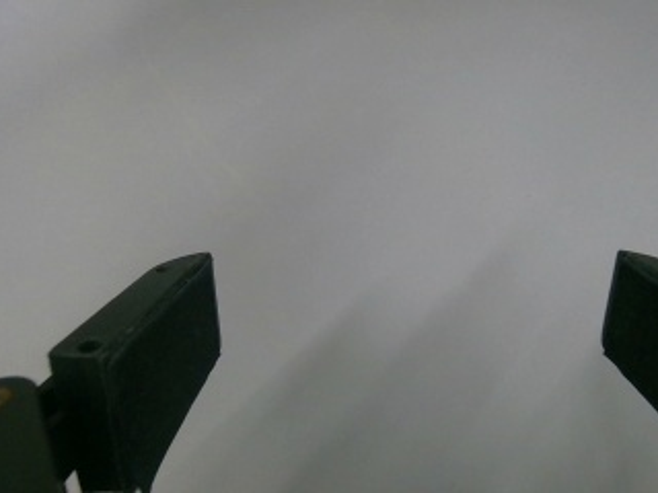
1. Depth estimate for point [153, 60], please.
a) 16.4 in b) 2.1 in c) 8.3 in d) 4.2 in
c) 8.3 in
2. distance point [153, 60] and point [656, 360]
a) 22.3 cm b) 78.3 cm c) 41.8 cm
a) 22.3 cm
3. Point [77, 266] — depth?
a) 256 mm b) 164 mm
b) 164 mm
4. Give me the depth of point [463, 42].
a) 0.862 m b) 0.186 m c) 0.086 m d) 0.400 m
b) 0.186 m
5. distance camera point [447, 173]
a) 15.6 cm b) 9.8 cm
a) 15.6 cm
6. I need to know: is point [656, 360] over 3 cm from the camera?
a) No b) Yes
b) Yes
